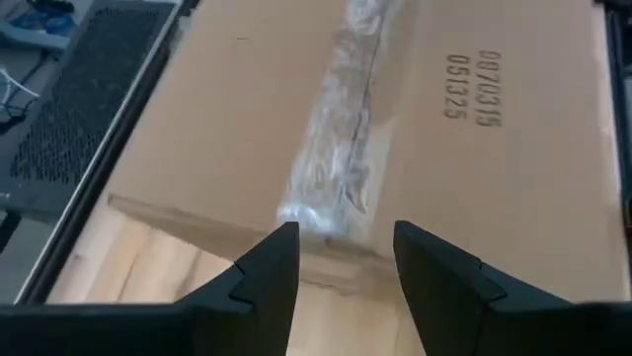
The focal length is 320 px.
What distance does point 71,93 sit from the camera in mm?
710

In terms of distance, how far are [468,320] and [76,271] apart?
0.52m

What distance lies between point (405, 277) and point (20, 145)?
884 millimetres

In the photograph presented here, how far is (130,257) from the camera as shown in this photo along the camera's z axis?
1.422ft

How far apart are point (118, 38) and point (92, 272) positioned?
0.59 m

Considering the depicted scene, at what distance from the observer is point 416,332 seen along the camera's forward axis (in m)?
0.38

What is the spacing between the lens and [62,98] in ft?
2.32

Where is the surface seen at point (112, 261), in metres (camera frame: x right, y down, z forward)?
(-0.282, 0.110, 0.432)

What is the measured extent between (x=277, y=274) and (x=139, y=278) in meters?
0.43

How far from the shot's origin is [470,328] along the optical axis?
6.2 cm

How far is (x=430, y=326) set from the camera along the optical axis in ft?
0.26

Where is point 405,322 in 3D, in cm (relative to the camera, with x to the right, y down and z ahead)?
(10.5, 17.3, 38.7)

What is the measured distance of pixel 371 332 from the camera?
1.260 ft

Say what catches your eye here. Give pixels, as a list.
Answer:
- glossy tape strip (340, 148)

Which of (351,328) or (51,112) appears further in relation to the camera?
(51,112)

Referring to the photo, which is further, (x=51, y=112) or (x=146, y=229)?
(x=51, y=112)

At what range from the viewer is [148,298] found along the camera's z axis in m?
0.41
